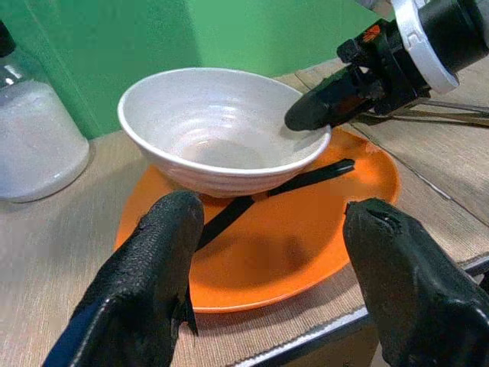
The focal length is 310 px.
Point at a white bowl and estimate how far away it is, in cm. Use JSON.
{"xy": [208, 124], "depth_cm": 30.7}
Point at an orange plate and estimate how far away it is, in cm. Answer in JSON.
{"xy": [284, 246], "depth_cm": 22.8}
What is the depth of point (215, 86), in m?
0.303
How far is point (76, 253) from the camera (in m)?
0.270
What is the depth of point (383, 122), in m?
0.332
